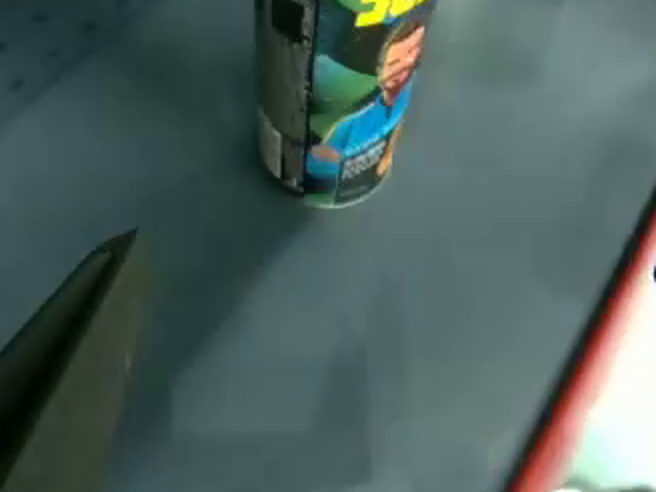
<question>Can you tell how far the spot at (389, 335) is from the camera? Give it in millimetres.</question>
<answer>294 millimetres</answer>
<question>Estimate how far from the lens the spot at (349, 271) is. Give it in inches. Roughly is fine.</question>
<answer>12 inches</answer>
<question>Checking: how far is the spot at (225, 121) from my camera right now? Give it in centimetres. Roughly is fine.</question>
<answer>35 centimetres</answer>
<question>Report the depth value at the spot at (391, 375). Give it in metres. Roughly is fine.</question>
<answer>0.28 metres</answer>
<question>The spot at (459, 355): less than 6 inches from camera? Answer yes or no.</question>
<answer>no</answer>
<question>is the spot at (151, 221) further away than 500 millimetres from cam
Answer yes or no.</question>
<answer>no</answer>
